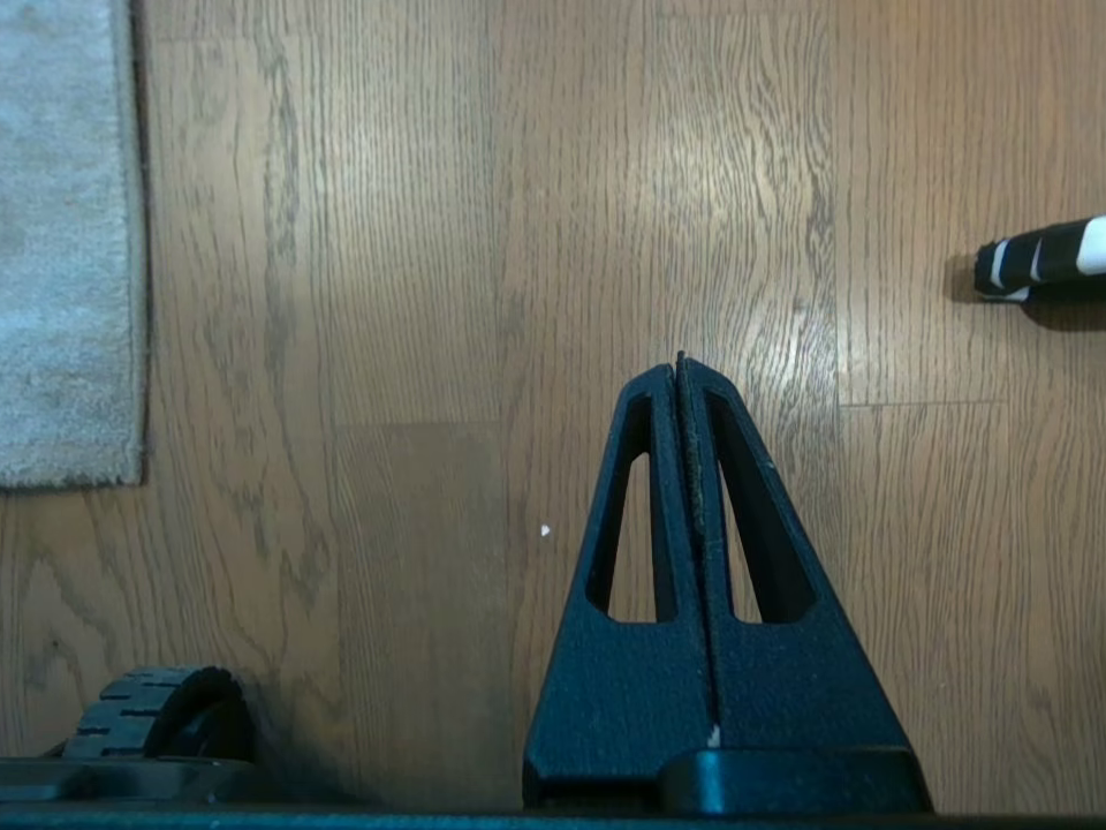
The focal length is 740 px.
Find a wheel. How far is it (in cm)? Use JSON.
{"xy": [166, 710], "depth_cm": 46.9}
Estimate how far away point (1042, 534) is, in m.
0.549
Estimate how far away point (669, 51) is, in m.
0.558
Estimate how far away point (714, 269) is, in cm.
55.6
